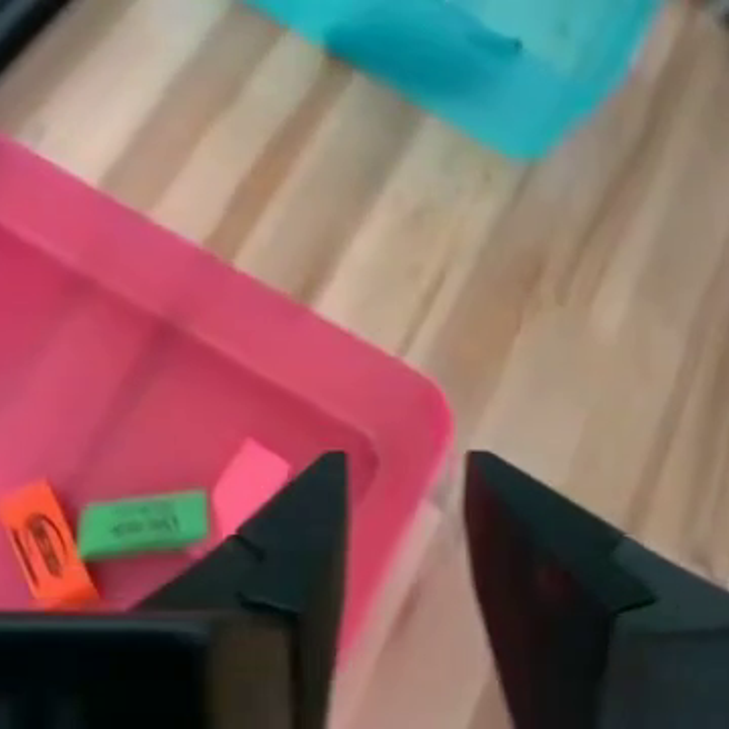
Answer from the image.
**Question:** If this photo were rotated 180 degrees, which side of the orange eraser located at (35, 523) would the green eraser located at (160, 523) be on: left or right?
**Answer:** Left

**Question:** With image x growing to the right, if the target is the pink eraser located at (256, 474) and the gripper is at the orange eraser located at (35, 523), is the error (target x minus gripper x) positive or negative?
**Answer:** Positive

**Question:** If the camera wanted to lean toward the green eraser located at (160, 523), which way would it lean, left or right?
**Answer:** Left

